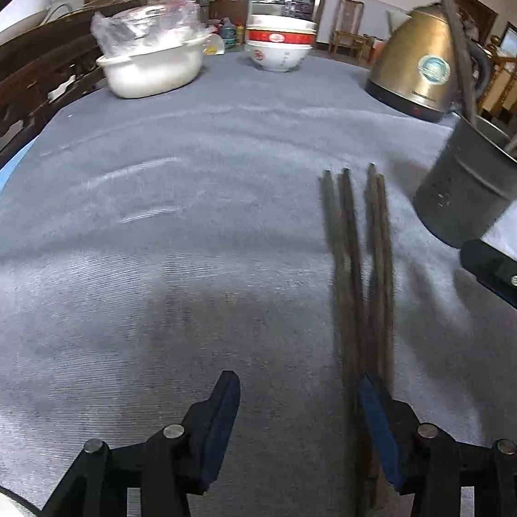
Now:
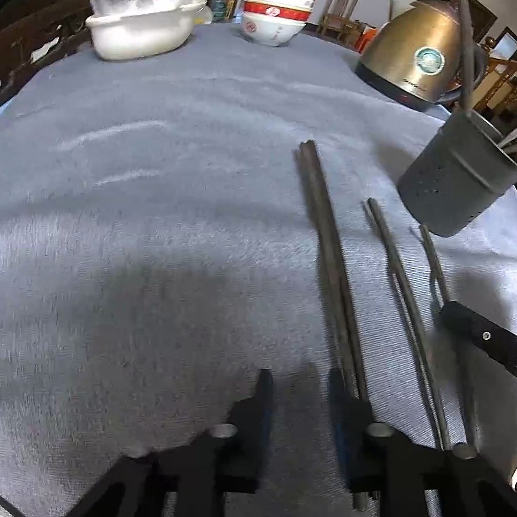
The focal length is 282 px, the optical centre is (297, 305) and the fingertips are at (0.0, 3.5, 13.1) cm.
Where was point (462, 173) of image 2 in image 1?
[471, 182]
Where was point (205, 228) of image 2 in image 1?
[224, 260]
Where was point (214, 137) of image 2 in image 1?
[229, 169]
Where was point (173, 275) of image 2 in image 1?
[195, 304]
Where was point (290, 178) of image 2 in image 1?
[303, 204]
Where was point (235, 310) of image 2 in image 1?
[255, 335]
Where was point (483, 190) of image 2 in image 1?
[494, 197]
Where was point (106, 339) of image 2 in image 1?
[135, 363]
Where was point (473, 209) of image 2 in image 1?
[487, 218]
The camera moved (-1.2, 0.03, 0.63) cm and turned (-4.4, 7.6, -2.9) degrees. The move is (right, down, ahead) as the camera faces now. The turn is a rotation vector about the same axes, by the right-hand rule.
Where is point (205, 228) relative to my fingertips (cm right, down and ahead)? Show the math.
Same point in image 1: (224, 260)
Lens distortion: too large to triangulate
Depth ≈ 15.3 cm
Right of the camera ≈ -5.4 cm
Down from the camera ≈ -4.5 cm
From the fingertips = (right, down, depth) - fingertips = (-5.4, -4.5, 15.3) - (0.0, 3.5, 13.1) = (-5.4, -8.0, 2.2) cm
If I closed now, would that point be between the fingertips? no
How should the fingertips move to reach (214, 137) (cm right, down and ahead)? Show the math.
Same point in image 1: (229, 169)
Lens distortion: too large to triangulate
Depth ≈ 18.8 cm
Right of the camera ≈ -6.6 cm
Down from the camera ≈ -13.4 cm
From the fingertips = (right, down, depth) - fingertips = (-6.6, -13.4, 18.8) - (0.0, 3.5, 13.1) = (-6.6, -16.9, 5.7) cm
If I closed now, would that point be between the fingertips? no
